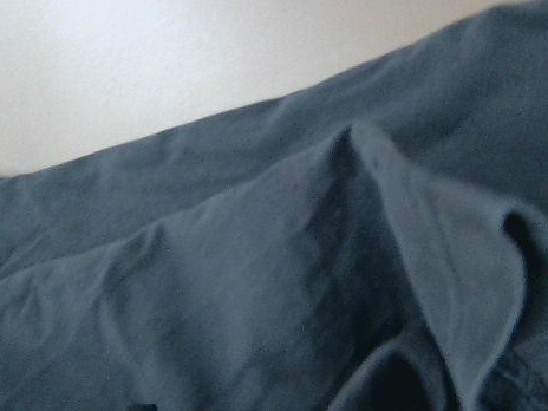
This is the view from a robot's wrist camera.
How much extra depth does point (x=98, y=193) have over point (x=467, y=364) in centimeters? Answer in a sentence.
Behind point (x=467, y=364), at a greater camera distance, sits point (x=98, y=193), by 10.1 cm.
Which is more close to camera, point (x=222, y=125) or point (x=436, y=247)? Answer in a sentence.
Of point (x=222, y=125) and point (x=436, y=247), the camera is closer to point (x=436, y=247).
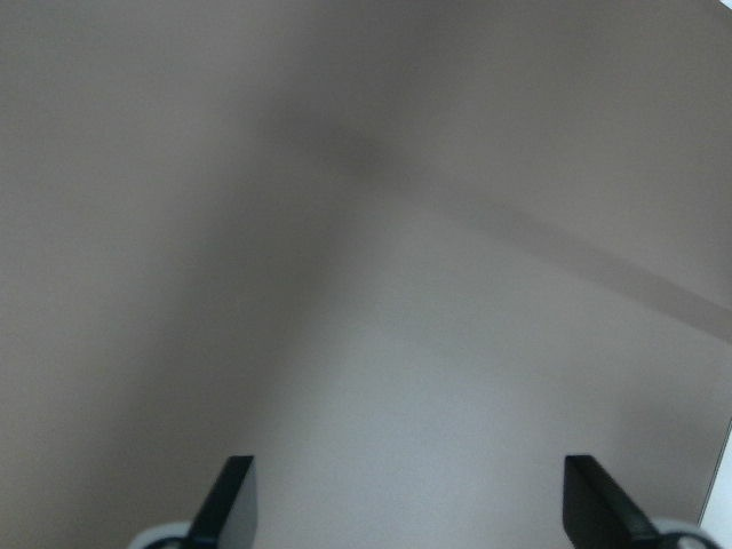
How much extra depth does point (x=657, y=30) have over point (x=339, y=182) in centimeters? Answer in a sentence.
Behind point (x=339, y=182), at a greater camera distance, sits point (x=657, y=30), by 8.1 cm.
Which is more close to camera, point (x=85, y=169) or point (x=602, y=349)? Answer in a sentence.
Of point (x=85, y=169) and point (x=602, y=349), the camera is closer to point (x=85, y=169).
